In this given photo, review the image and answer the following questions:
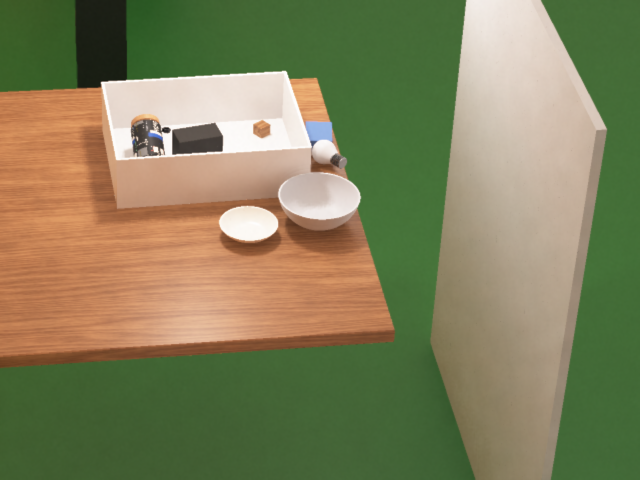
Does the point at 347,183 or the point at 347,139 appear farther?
the point at 347,139

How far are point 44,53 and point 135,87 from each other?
1.938m

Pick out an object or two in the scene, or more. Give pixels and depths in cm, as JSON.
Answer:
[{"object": "bowl", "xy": [319, 200], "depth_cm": 404.5}, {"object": "block", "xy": [261, 129], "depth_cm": 422.3}]

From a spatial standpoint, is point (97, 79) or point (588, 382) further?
point (97, 79)

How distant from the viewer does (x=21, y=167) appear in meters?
4.109

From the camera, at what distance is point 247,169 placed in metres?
4.010

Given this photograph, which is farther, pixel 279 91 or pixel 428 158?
pixel 428 158

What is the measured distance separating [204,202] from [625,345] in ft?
4.809

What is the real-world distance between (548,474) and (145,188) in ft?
3.318

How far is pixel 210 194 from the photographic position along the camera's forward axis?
4029 mm

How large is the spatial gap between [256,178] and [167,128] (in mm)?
245

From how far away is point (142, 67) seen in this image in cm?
601.8

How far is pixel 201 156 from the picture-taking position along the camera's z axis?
13.022 feet

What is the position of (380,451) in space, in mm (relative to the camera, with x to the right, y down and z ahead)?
(144, 503, 4655)

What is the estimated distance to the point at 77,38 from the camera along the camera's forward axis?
5.373 m

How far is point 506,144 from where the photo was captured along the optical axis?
4140mm

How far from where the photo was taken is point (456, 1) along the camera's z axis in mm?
6452

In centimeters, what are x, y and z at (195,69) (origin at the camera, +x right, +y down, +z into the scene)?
(-38.3, -52.5, 602.3)
